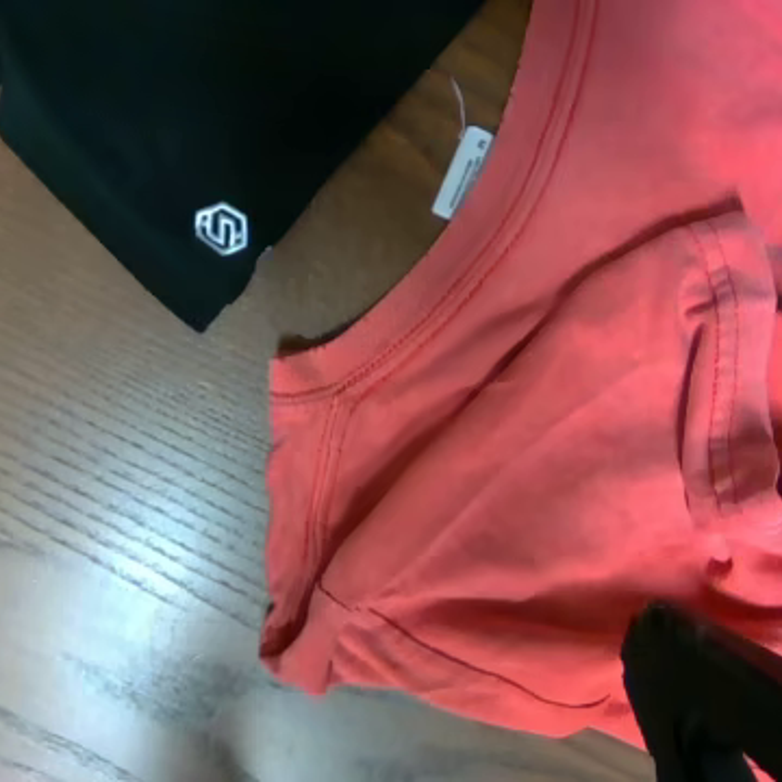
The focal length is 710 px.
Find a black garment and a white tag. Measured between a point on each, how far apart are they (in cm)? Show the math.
Black garment: pixel (187, 107), depth: about 23.3 cm
White tag: pixel (461, 174), depth: about 24.7 cm
Offset across the image: about 9.6 cm
Depth offset = 24.7 - 23.3 = 1.4 cm
Total distance = sqrt(offset across the image^2 + depth offset^2) = sqrt(9.6^2 + 1.4^2) = 9.7 cm
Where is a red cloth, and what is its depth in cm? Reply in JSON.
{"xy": [646, 409], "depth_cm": 25.0}
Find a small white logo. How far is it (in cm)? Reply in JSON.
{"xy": [220, 224], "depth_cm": 23.9}
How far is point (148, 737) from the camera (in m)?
0.277
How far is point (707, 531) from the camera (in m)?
0.243
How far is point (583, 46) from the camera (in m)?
0.241
